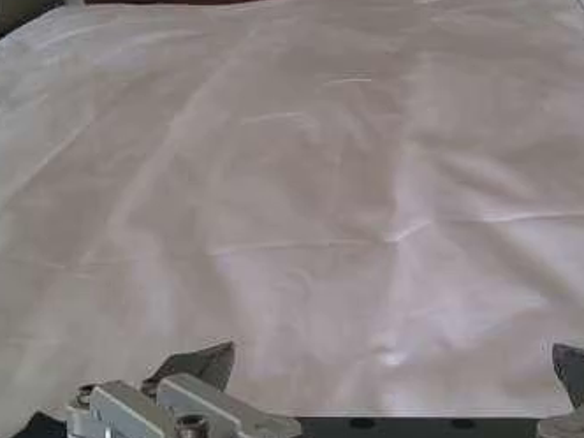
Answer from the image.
The range from the camera to the spot at (152, 335) is 20.0 inches.
Of the two, the spot at (558, 291) and the spot at (30, 0), the farther is the spot at (30, 0).
Between the spot at (78, 146) and the spot at (97, 50), the object deeper in the scene is the spot at (97, 50).
The spot at (558, 291) and the spot at (444, 280) are 3.1 inches apart.
The spot at (444, 280) sits 19.3 inches from the camera.
The spot at (106, 25) lies at roughly 49.2 inches from the camera.
Between the spot at (97, 50) and the spot at (78, 146), the distance is 15.3 inches.
